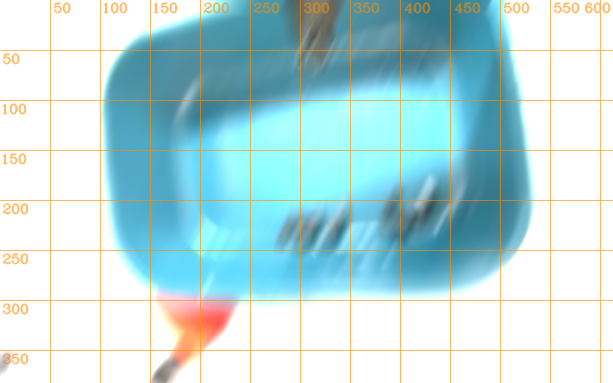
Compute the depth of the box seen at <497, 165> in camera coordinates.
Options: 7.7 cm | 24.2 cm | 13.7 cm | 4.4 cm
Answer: 13.7 cm
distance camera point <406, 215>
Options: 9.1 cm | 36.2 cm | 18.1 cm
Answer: 18.1 cm
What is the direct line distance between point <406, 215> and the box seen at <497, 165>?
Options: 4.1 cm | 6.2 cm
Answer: 6.2 cm
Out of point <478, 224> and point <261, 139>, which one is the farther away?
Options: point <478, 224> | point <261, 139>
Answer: point <261, 139>
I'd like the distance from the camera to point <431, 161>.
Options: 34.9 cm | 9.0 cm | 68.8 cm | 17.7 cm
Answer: 17.7 cm
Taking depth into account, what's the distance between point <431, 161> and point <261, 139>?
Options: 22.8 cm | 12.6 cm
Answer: 12.6 cm
